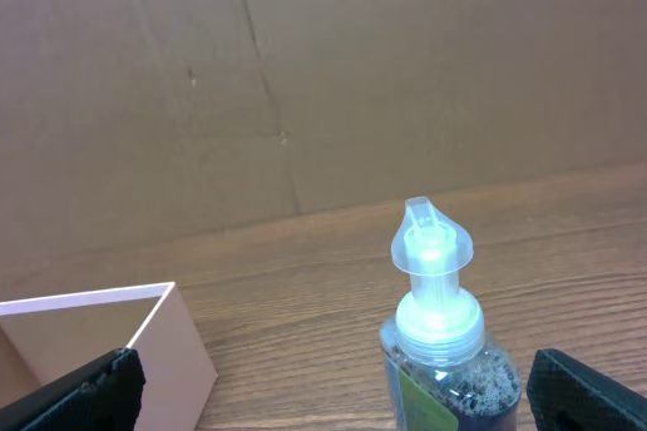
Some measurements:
Is the claim 'the bottle at [452, 371] is not on the left side of the photo' correct? Answer: Yes
On a round trip from its current spot to the bottle at [452, 371] and back, does the gripper's return leg head left in the camera view? Answer: Yes
